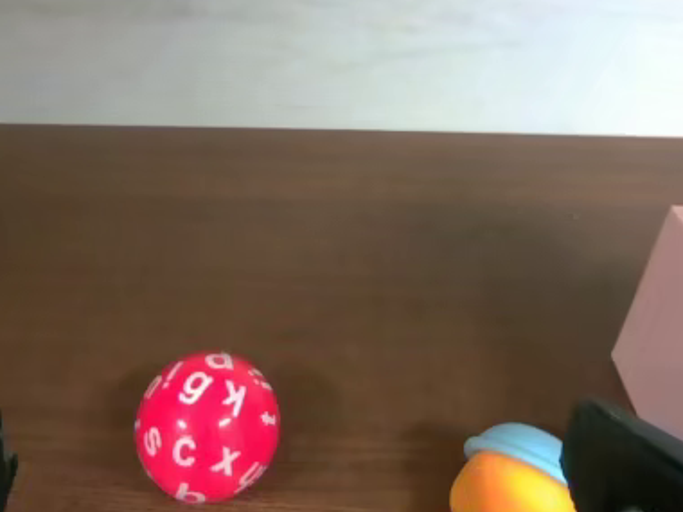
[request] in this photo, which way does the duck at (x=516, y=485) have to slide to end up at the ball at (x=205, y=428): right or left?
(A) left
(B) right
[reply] A
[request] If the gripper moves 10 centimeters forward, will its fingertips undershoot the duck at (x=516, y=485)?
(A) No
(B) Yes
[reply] A
